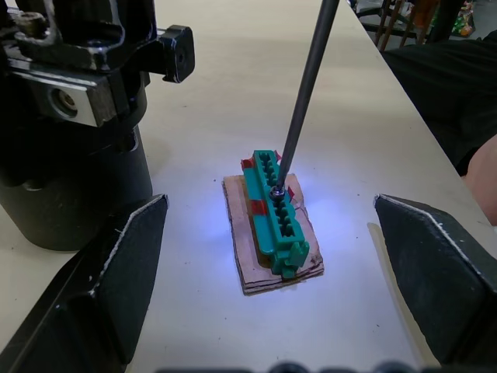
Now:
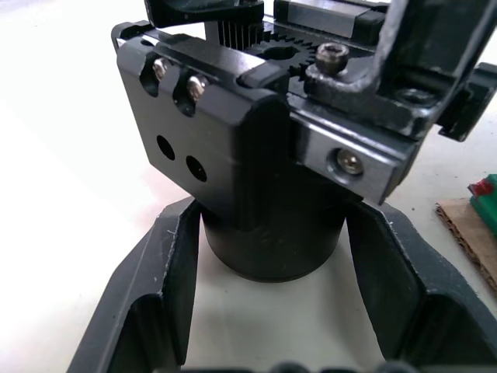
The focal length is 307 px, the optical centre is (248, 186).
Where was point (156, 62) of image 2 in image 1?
out of view
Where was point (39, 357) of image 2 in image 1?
out of view
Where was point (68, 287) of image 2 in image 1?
out of view
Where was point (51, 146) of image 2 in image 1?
out of view
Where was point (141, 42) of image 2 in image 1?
out of view
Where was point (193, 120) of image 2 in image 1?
out of view
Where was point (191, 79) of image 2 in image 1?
out of view
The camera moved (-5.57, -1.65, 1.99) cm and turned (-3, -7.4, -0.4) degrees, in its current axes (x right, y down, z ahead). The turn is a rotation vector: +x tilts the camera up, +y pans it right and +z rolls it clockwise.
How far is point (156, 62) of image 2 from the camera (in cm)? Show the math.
Same point in image 1: out of view, so can't triangulate
Depth: about 5.7 cm
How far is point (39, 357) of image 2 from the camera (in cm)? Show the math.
Same point in image 1: out of view, so can't triangulate
Depth: about 7.9 cm
